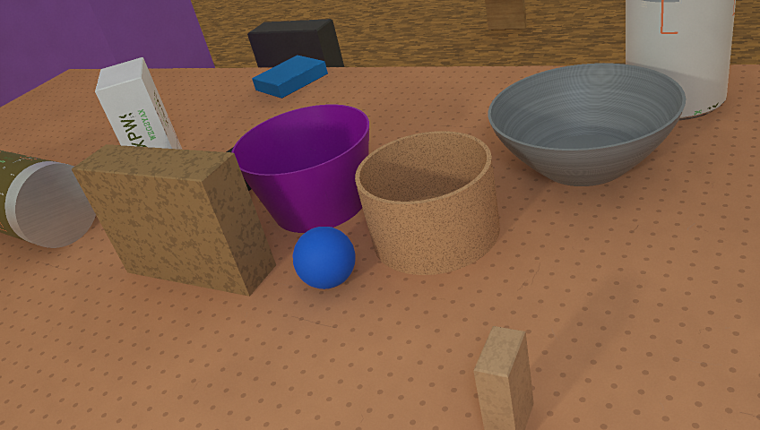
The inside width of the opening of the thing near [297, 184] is 0.10 m.
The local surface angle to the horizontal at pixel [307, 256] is 50°.
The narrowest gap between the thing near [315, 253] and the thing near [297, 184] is 0.03 m.
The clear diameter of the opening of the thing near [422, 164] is 0.08 m.
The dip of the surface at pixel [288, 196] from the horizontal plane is 76°.
